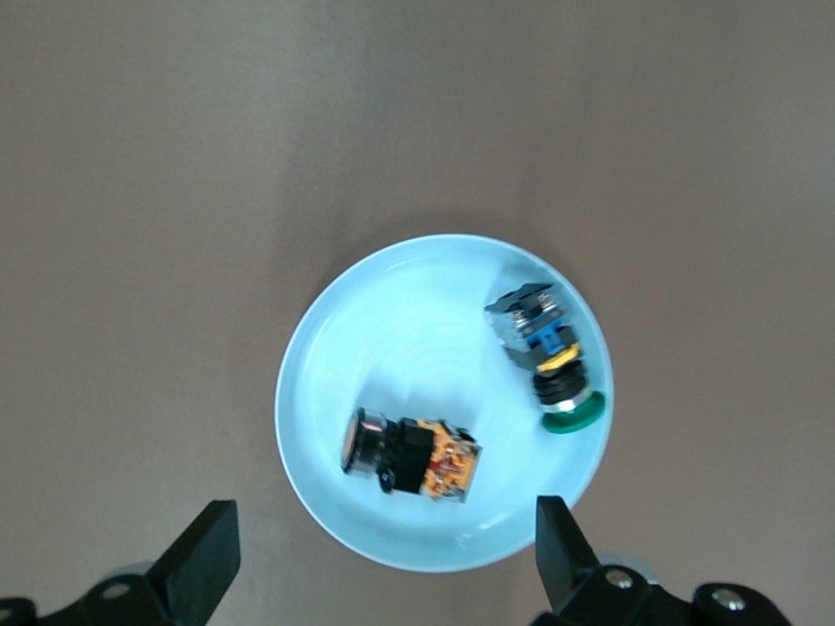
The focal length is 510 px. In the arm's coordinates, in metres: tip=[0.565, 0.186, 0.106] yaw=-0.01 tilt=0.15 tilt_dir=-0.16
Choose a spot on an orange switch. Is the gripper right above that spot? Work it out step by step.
Orange switch: pixel (411, 457)
Where the gripper would land: (373, 419)
Offset right in the picture ≈ 0.018 m
Offset up in the picture ≈ -0.018 m
Picture right, in the arm's axes = (cos(yaw), sin(yaw)) = (cos(-0.01), sin(-0.01)) = (1.000, -0.010)
Picture up, in the arm's axes = (-sin(yaw), cos(yaw)) = (0.010, 1.000)
Move = offset right * picture right + offset up * picture up = 0.018 * (1.000, -0.010) + (-0.018) * (0.010, 1.000) = (0.018, -0.018) m
Goal = tip + move = (0.565, 0.186) + (0.018, -0.018) = (0.583, 0.168) m
Length of the move = sqrt(0.018^2 + (-0.018)^2) = 0.025 m
Lined up (within 0.02 m)? 0.025 >= 0.02, so no
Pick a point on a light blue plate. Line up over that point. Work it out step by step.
Light blue plate: pixel (313, 378)
Where the gripper would land: (373, 419)
Offset right in the picture ≈ -0.030 m
Offset up in the picture ≈ 0.020 m
Picture right, in the arm's axes = (cos(yaw), sin(yaw)) = (cos(-0.01), sin(-0.01)) = (1.000, -0.010)
Picture up, in the arm's axes = (-sin(yaw), cos(yaw)) = (0.010, 1.000)
Move = offset right * picture right + offset up * picture up = -0.030 * (1.000, -0.010) + 0.020 * (0.010, 1.000) = (-0.030, 0.020) m
Goal = tip + move = (0.565, 0.186) + (-0.030, 0.020) = (0.535, 0.206) m
Length of the move = sqrt((-0.030)^2 + 0.020^2) = 0.036 m
Lined up already (within 0.02 m)? 0.036 >= 0.02, so no
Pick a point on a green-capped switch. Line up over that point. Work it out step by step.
Green-capped switch: pixel (548, 359)
Where the gripper would land: (373, 419)
Offset right in the picture ≈ 0.091 m
Offset up in the picture ≈ 0.029 m
Picture right, in the arm's axes = (cos(yaw), sin(yaw)) = (cos(-0.01), sin(-0.01)) = (1.000, -0.010)
Picture up, in the arm's axes = (-sin(yaw), cos(yaw)) = (0.010, 1.000)
Move = offset right * picture right + offset up * picture up = 0.091 * (1.000, -0.010) + 0.029 * (0.010, 1.000) = (0.091, 0.028) m
Goal = tip + move = (0.565, 0.186) + (0.091, 0.028) = (0.656, 0.214) m
Length of the move = sqrt(0.091^2 + 0.028^2) = 0.095 m
Lined up already (within 0.02 m)? 0.095 >= 0.02, so no
